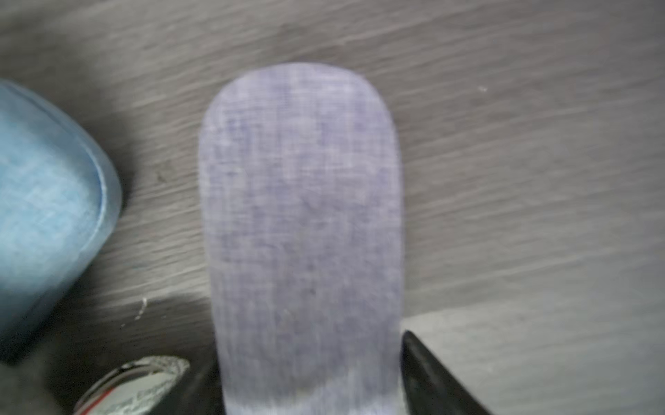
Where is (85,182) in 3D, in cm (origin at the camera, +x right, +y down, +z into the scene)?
(-8.0, -0.8, 7.8)

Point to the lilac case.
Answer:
(302,215)

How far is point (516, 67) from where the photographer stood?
0.282 feet

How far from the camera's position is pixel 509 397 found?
0.377 feet

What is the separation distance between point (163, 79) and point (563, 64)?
0.148 m

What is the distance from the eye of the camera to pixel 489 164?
93mm

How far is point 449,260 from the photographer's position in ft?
0.332

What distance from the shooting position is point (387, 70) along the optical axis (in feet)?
0.284

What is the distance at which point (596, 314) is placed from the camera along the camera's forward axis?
10.5 cm

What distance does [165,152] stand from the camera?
0.302 ft

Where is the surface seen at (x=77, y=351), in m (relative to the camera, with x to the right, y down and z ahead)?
(-0.120, 0.065, 0.113)

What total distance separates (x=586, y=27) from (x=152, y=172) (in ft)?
0.557

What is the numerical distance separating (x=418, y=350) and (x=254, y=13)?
12.2 centimetres

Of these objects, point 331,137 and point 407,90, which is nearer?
point 331,137

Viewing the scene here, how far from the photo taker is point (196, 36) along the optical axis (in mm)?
85

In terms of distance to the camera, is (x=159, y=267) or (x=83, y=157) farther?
(x=159, y=267)

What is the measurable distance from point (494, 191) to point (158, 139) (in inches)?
5.34
